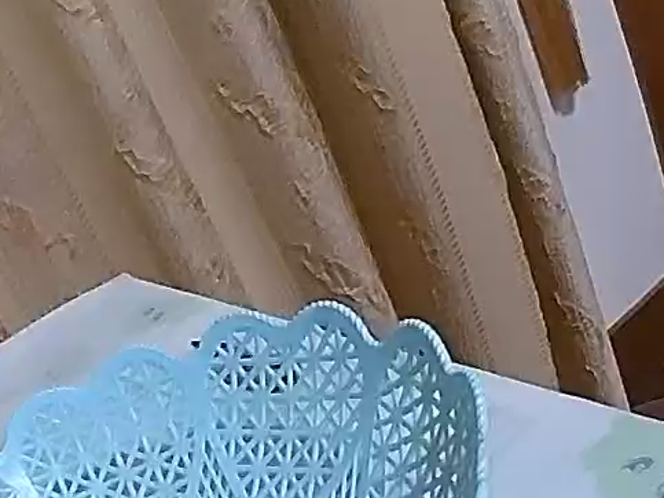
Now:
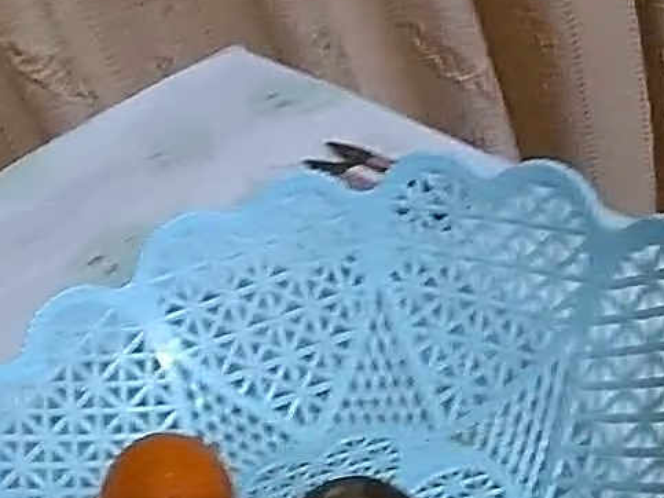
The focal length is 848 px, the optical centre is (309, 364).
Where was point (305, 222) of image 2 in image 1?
[141, 388]
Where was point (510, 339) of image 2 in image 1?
[314, 459]
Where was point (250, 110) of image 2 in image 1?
[131, 326]
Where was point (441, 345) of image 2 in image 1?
[261, 477]
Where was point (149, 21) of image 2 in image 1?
[55, 263]
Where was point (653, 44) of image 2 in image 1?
[532, 235]
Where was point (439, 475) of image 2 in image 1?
out of view
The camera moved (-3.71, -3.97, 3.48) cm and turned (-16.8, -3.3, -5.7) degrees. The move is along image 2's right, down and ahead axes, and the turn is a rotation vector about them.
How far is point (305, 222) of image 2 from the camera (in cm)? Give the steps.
In image 1: (141, 388)
Lens distortion: small
Without the rotation = (141, 388) rotated by (16.8, 3.3, 5.7) degrees = (197, 120)
Shift in x = 197 - 305 = -108 px
Pixels from centre = 197 - 309 = -112 px
Depth = (focal length * move right - pixels from centre * move ahead) / shift = (848 * (-3.71) - (-112) * 3.48) / (-108) = (-3146.08 - (-389.76)) / (-108) = -2756.32 / (-108) = 25.5 cm
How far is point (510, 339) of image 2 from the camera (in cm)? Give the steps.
In image 1: (314, 459)
Lens distortion: small
Without the rotation = (314, 459) rotated by (16.8, 3.3, 5.7) degrees = (366, 211)
Shift in x = 366 - 510 = -144 px
Pixels from centre = 366 - 309 = 57 px
Depth = (focal length * move right - pixels from centre * move ahead) / shift = (848 * (-3.71) - 57 * 3.48) / (-144) = (-3146.08 - 198.36) / (-144) = -3344.44 / (-144) = 23.2 cm
